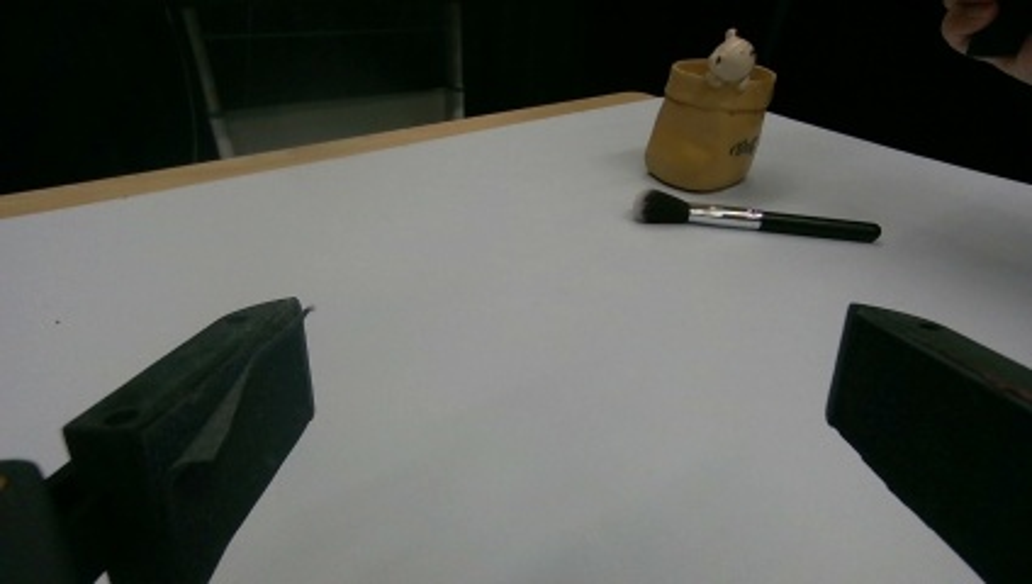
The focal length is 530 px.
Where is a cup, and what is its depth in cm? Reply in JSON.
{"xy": [709, 127], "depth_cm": 35.4}
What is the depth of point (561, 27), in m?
1.904
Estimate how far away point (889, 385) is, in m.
0.077
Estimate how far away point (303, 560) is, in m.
0.152
